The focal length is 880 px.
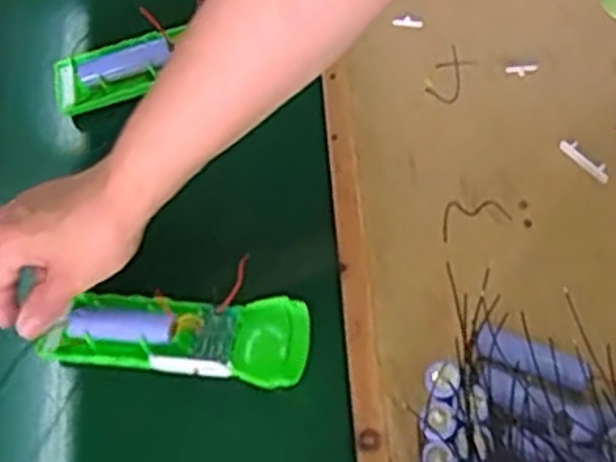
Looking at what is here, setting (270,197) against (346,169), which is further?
(270,197)

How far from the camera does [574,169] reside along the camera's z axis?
1.778 feet

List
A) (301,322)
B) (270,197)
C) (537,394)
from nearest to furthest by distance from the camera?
(537,394) < (301,322) < (270,197)

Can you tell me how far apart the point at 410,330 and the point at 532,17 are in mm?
241

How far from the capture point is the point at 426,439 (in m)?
0.438

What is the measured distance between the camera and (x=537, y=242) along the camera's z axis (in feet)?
1.747

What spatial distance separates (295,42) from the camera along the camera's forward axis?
1.398 feet

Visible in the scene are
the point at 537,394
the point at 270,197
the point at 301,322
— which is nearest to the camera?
the point at 537,394

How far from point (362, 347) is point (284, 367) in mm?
48

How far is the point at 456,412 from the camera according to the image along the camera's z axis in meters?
0.437

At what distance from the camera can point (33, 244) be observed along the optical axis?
50.1cm

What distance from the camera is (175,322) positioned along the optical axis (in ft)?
1.758

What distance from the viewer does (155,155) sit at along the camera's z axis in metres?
0.466

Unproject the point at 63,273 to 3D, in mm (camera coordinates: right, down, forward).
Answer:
(-137, 23, 514)

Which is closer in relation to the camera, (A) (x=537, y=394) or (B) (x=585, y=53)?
(A) (x=537, y=394)

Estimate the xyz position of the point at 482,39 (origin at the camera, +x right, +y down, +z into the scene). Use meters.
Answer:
(0.121, -0.132, 0.592)

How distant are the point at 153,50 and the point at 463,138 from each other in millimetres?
225

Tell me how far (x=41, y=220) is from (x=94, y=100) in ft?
0.487

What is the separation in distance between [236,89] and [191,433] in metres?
0.239

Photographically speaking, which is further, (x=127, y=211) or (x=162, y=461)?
(x=162, y=461)

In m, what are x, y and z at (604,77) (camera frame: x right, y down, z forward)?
(0.197, -0.101, 0.561)

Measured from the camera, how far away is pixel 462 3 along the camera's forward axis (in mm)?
600

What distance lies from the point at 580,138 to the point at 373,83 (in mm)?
141
